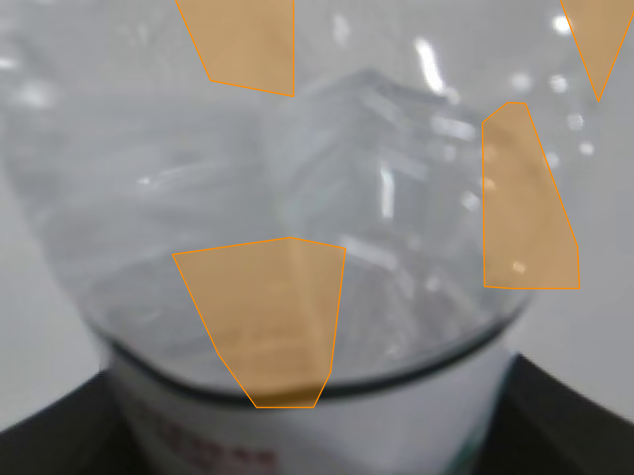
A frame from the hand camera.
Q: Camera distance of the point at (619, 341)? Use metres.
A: 0.286
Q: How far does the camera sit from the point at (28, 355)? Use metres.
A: 0.307
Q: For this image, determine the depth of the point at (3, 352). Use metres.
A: 0.304
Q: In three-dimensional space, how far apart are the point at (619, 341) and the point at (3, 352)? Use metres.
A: 0.372
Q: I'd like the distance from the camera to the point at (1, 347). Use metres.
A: 0.304
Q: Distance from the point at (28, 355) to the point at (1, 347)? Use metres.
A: 0.017
